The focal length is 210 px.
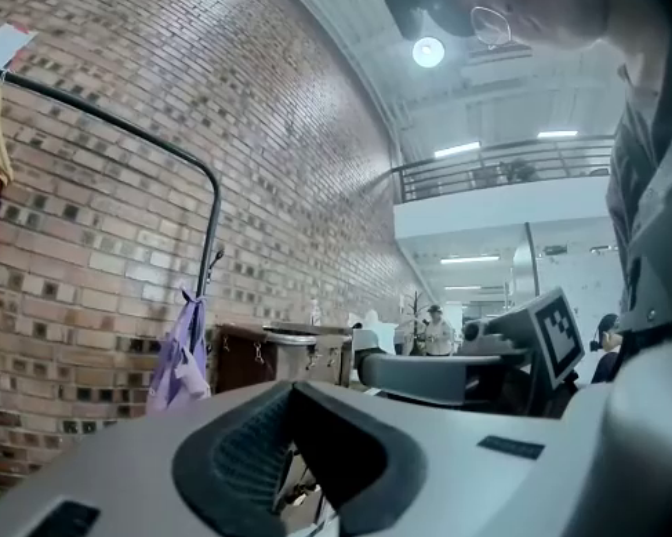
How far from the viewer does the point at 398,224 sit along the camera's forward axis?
371.6 centimetres

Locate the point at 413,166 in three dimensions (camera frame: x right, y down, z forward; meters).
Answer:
(1.607, -2.051, 4.020)

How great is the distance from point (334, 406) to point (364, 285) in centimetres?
219.3

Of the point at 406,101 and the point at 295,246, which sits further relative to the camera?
the point at 406,101

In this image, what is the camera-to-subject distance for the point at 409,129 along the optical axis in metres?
4.737

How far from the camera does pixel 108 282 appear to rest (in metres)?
0.408

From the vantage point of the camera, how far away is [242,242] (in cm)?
89.9

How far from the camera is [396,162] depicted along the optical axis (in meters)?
4.358

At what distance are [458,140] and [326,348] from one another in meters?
5.830

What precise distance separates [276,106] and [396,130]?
4.666 meters

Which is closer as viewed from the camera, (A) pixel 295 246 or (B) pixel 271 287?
(B) pixel 271 287

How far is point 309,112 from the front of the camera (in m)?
1.553

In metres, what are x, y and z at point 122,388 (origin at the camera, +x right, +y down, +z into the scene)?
(-0.669, 0.392, 0.392)

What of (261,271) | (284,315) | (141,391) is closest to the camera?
(141,391)

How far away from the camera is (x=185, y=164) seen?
0.659 m

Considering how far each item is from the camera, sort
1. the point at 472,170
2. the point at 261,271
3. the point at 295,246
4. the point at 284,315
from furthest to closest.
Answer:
the point at 472,170, the point at 295,246, the point at 284,315, the point at 261,271

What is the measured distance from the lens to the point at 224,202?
823 mm

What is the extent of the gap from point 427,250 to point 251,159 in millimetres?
3898

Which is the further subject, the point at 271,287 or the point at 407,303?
the point at 407,303

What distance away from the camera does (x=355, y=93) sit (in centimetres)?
285.2

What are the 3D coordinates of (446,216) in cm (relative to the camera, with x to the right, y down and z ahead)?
(186.8, -87.7, 339.1)

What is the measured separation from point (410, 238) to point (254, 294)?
10.603 feet

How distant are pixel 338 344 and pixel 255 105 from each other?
1.370 m
